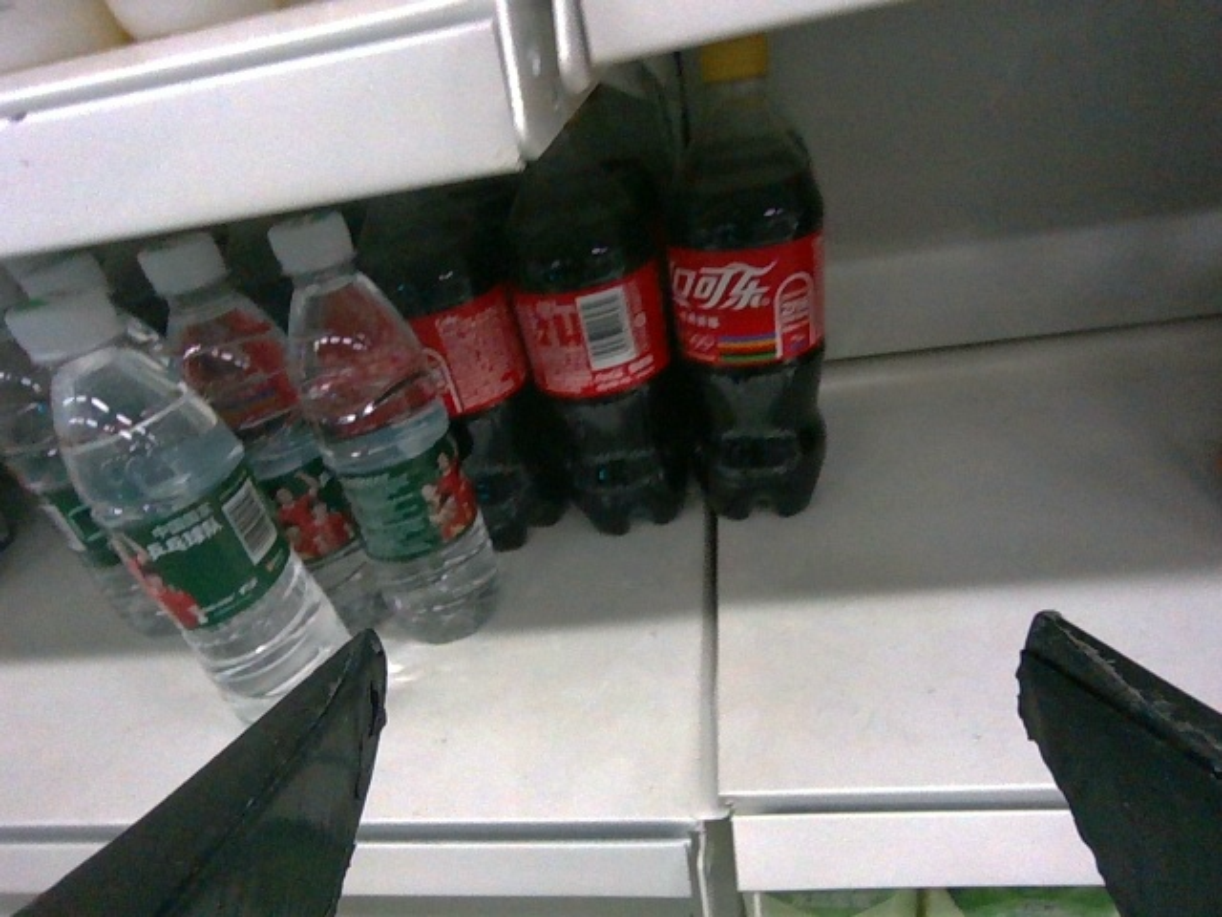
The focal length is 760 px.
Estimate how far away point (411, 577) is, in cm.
38.4
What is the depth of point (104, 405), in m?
0.288
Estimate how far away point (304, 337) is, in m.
0.332
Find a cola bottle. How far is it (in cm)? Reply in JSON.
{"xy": [745, 220], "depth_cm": 34.6}
